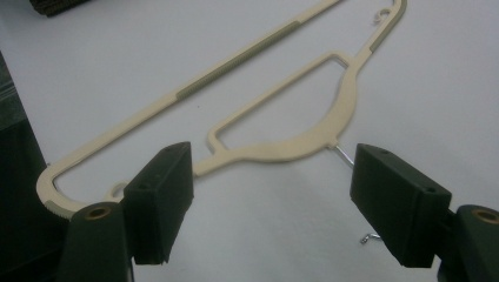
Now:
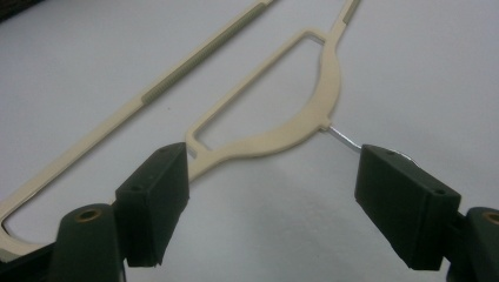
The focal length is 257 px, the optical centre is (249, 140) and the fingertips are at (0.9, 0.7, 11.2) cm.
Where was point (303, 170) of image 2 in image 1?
[304, 181]
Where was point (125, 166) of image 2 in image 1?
[153, 151]
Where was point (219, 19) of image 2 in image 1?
[256, 30]
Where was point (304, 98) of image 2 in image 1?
[318, 116]
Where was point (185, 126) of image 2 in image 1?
[210, 124]
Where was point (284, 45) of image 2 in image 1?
[310, 63]
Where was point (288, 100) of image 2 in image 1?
[304, 115]
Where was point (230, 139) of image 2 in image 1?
[246, 142]
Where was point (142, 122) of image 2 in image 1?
[174, 116]
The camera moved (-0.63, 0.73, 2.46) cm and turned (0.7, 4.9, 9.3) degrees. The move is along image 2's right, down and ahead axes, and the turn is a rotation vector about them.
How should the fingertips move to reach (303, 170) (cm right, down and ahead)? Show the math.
Match in image 1: (304, 181)
Lens distortion: small
With the camera's turn undone = (304, 181) rotated by (-0.7, -4.9, -9.3) degrees = (288, 176)
Shift in x = 288 - 303 = -15 px
Pixels from centre = 288 - 249 = 39 px
Depth = (focal length * move right - pixels from centre * move ahead) / shift = (257 * (-0.63) - 39 * 2.46) / (-15) = (-161.91 - 95.94) / (-15) = -257.85 / (-15) = 17.2 cm
Right of the camera = (x - centre x) * depth / focal length = (303 - 249) * 17.2 / 257 = 3.6 cm
Down from the camera = (y - centre y) * depth / focal length = (170 - 140) * 17.2 / 257 = 2.0 cm
Offset = (right, down, depth) - fingertips = (3.6, 2.0, 17.2) - (0.9, 0.7, 11.2) = (2.7, 1.3, 6.0) cm
Is that point where the fingertips would close? no
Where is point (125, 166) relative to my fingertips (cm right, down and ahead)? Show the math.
Match in image 1: (153, 151)
Lens distortion: small
With the camera's turn undone = (153, 151) rotated by (-0.7, -4.9, -9.3) degrees = (131, 172)
Shift in x = 131 - 125 = 6 px, too small to triangulate
Estimated depth: about 18.5 cm
Right of the camera = (x - centre x) * depth / focal length = (125 - 249) * 18.5 / 257 = -8.9 cm
Down from the camera = (y - centre y) * depth / focal length = (166 - 140) * 18.5 / 257 = 1.9 cm
Offset = (right, down, depth) - fingertips = (-8.9, 1.9, 18.5) - (0.9, 0.7, 11.2) = (-9.8, 1.2, 7.3) cm
Is that point where the fingertips would close? no
